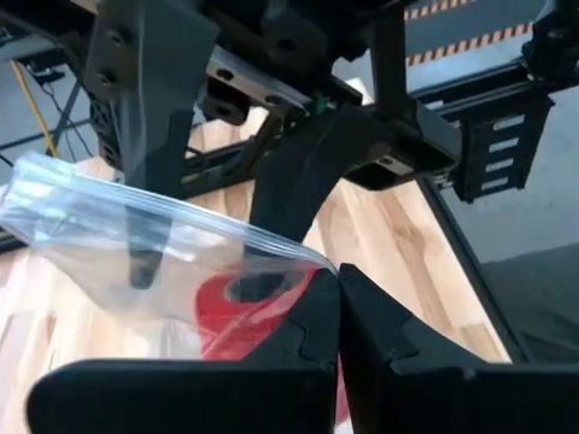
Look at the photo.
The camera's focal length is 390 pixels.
Find the difference in distance from the camera, the spot at (x=568, y=197) versus the spot at (x=407, y=285).
Answer:
101.0 cm
When you look at this photo, can you tell me which of the two, the spot at (x=288, y=211) or the spot at (x=433, y=324), is positioned farther away from the camera that took it?
Answer:
the spot at (x=433, y=324)
Please tell me the depth of the spot at (x=77, y=310) as seen from the camera.
Answer:
52.2 cm
What distance is the spot at (x=577, y=93) from the camera at?
Answer:
178.8 cm
